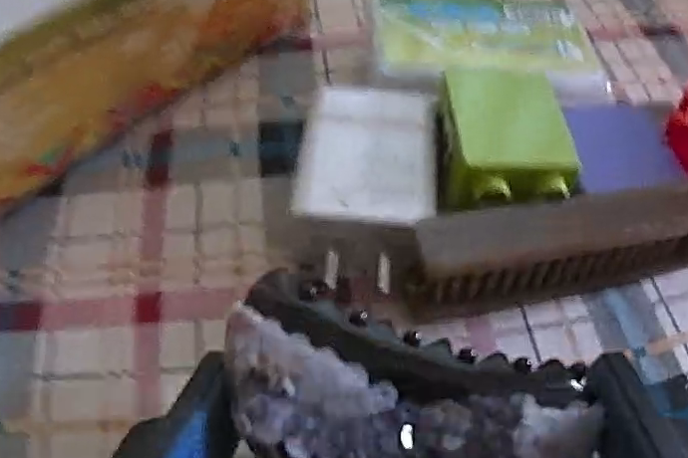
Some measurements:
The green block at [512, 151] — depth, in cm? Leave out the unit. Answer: 15.3
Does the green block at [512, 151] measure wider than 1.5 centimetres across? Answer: Yes
